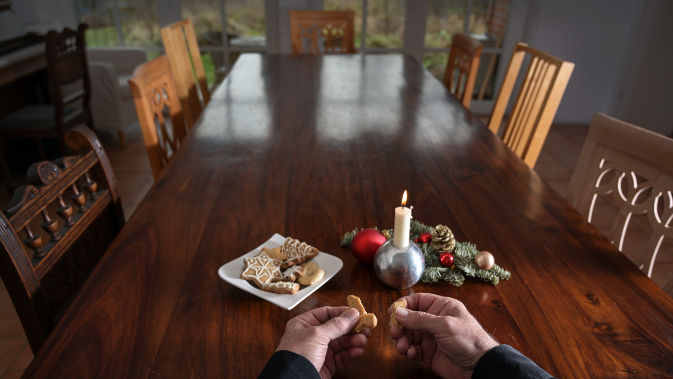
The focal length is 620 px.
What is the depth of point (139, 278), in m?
0.933
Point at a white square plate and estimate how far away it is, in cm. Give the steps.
Position in the image: (273, 297)
Edge pixels: (220, 276), (340, 269)
Size in pixels = sqrt((340 - 220)**2 + (276 - 269)**2) = 120 px
Actual size ~ 17.8 cm
Distance from the camera = focal length * actual size / size in pixels = 620 * 17.8 / 120 = 92.0 cm
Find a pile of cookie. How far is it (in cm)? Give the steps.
Position in the image: (283, 267)
Edge pixels: (241, 273), (319, 266)
Size in pixels = sqrt((319 - 241)**2 + (273 - 266)**2) = 78 px
Actual size ~ 11.8 cm
Distance from the camera = focal length * actual size / size in pixels = 620 * 11.8 / 78 = 93.8 cm
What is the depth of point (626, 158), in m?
1.104
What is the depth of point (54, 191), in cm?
98.1
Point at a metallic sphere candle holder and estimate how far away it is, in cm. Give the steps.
Position in the image: (399, 264)
Edge pixels: (374, 261), (424, 268)
Size in pixels = sqrt((424 - 374)**2 + (268 - 261)**2) = 50 px
Actual size ~ 7.4 cm
Distance from the camera = focal length * actual size / size in pixels = 620 * 7.4 / 50 = 91.8 cm
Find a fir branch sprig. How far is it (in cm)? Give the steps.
Position in the image: (443, 272)
Edge pixels: (347, 231), (508, 278)
Size in pixels = sqrt((508 - 347)**2 + (278 - 231)**2) = 168 px
Actual size ~ 25.6 cm
Distance from the camera = focal length * actual size / size in pixels = 620 * 25.6 / 168 = 94.5 cm
